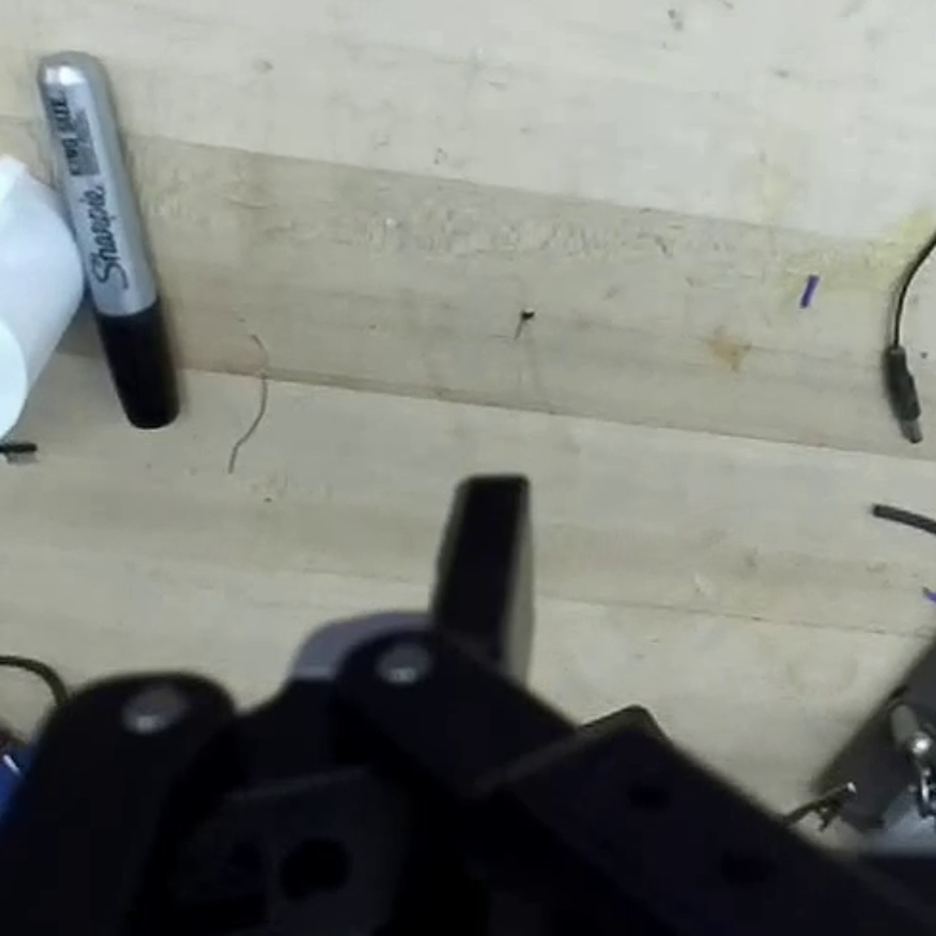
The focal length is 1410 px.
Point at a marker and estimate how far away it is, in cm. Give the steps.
Position in the image: (83, 137)
Opposite edges: (63, 53), (154, 426)
Size in pixels = sqrt((154 - 63)**2 + (426 - 53)**2) = 384 px
Real size ~ 13.9 cm
Depth = focal length * real size / size in pixels = 1410 * 13.9 / 384 = 51.0 cm
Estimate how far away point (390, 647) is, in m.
0.115
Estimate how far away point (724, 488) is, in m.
0.573
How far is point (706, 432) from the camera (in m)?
0.559
